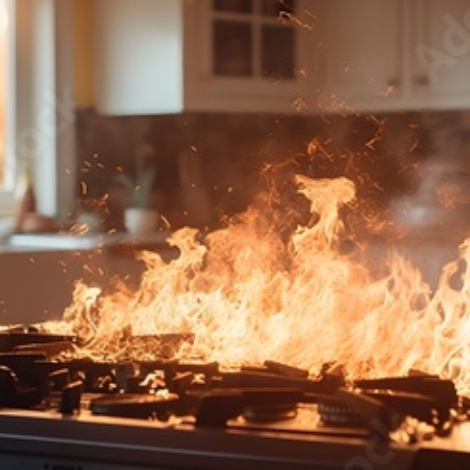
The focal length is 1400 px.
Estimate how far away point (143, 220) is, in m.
5.363
